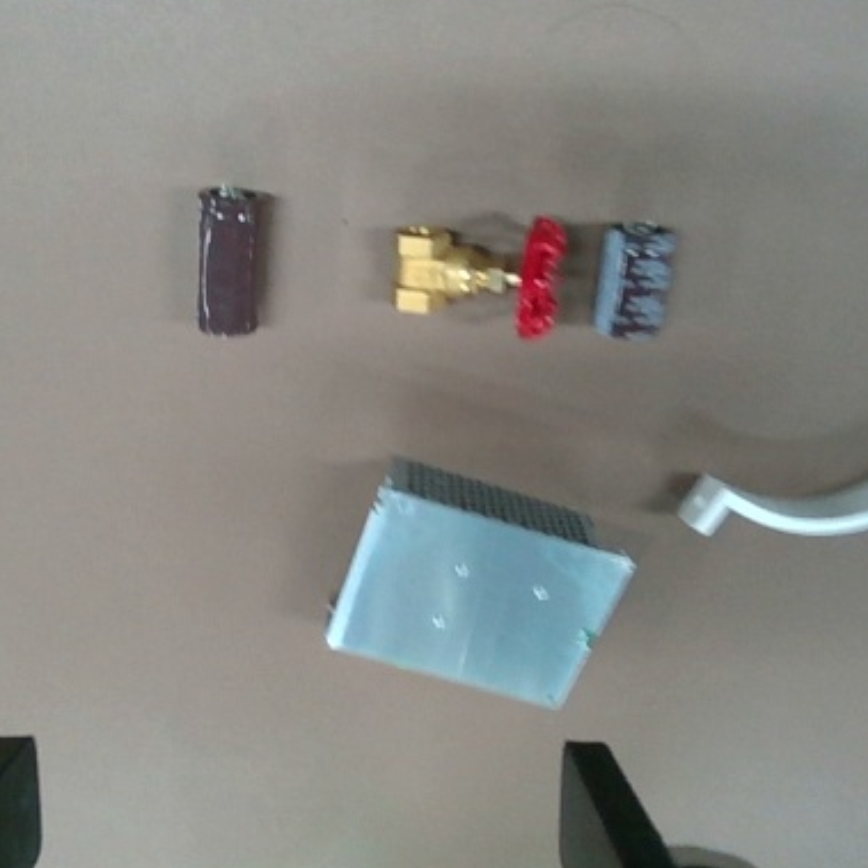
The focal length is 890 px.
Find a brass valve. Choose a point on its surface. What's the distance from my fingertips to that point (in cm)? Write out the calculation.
Where the fingertips would meet: at (299, 789), depth ≈ 16.4 cm
Brass valve: at (443, 271), depth ≈ 38.7 cm
Ahead = object depth - fingertip depth = 38.7 - 16.4 = 22.3 cm
Right of the fingertips ≈ 4.9 cm
Down from the fingertips ≈ -14.2 cm
Total distance = √(ahead² + right² + down²) = √(22.3² + 4.9² + (-14.2)²) = 26.9 cm
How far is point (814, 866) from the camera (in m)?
0.566
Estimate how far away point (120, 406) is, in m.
0.449
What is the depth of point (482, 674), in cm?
46.3
